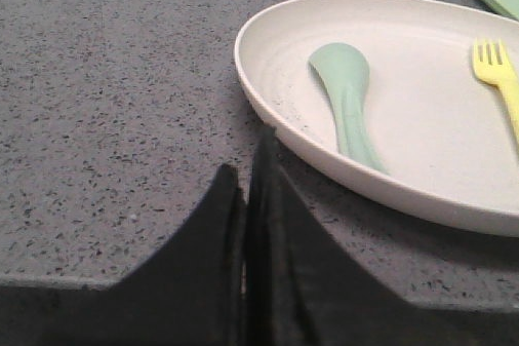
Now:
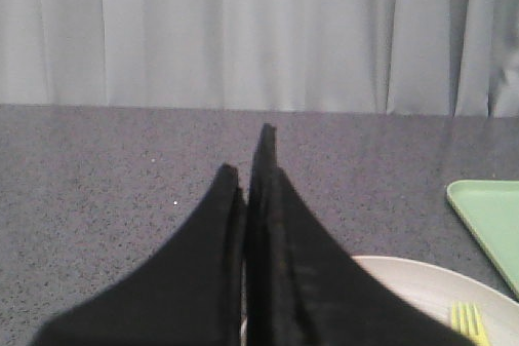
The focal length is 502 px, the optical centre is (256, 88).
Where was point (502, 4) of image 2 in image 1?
out of view
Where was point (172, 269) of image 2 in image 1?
on the gripper
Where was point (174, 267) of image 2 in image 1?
on the gripper
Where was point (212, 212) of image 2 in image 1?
on the gripper
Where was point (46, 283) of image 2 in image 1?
[26, 8]
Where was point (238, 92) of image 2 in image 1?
out of view
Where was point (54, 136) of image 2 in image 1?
out of view
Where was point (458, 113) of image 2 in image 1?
out of view
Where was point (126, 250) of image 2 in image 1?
out of view
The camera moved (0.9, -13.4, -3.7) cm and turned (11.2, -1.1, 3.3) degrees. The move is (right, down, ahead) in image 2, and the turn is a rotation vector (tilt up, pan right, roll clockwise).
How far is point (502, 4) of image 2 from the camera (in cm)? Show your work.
Match in image 1: out of view, so can't triangulate
Depth by eye ≈ 77.8 cm
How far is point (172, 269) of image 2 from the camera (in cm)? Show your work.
Match in image 1: it moves with the camera, so can't triangulate
Depth by eye ≈ 7.0 cm
